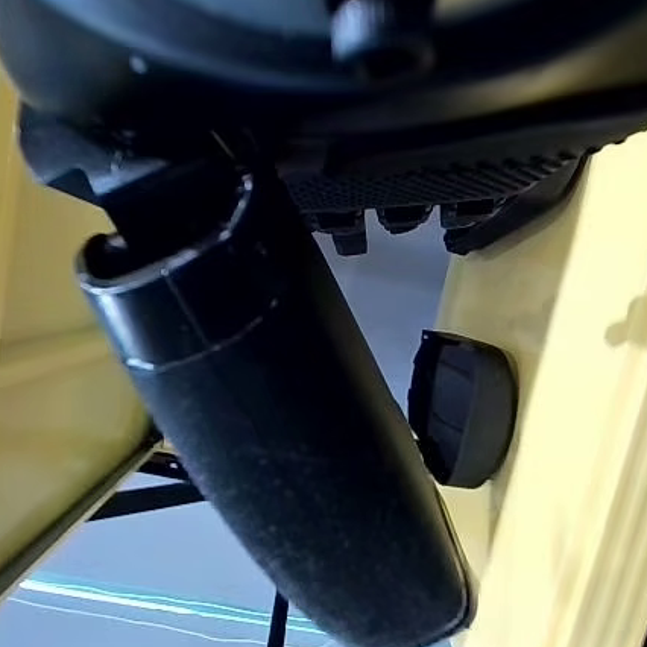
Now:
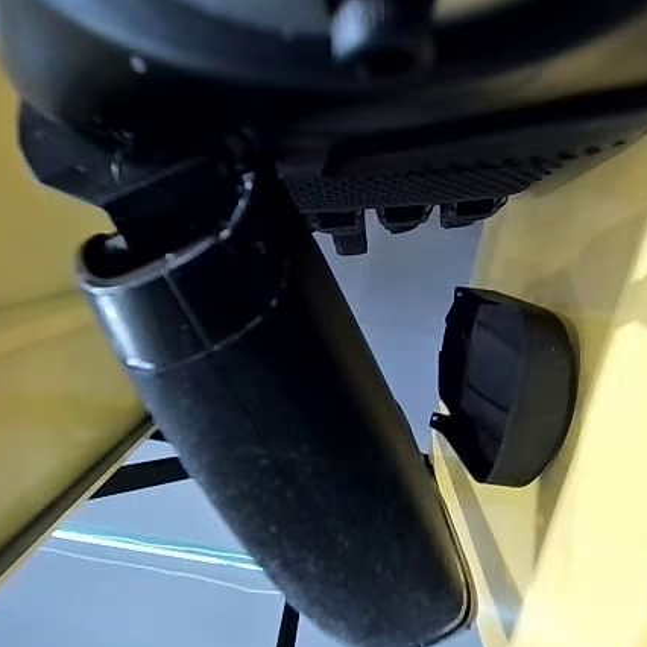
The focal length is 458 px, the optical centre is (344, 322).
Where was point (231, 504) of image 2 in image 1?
on the gripper
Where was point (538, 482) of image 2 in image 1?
[489, 484]
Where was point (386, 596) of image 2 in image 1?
on the gripper
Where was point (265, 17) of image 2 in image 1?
on the gripper
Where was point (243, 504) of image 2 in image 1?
on the gripper
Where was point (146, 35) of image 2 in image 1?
on the gripper
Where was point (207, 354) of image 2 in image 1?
on the gripper
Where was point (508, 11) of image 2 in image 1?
on the gripper
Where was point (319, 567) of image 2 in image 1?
on the gripper
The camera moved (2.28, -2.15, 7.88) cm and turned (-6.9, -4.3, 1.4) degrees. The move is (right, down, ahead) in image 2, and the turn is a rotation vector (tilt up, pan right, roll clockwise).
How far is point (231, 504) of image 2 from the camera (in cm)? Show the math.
Same point in image 1: it moves with the camera, so can't triangulate
Depth ≈ 7.0 cm
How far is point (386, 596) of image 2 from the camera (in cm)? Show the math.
Same point in image 1: it moves with the camera, so can't triangulate
Depth ≈ 7.8 cm
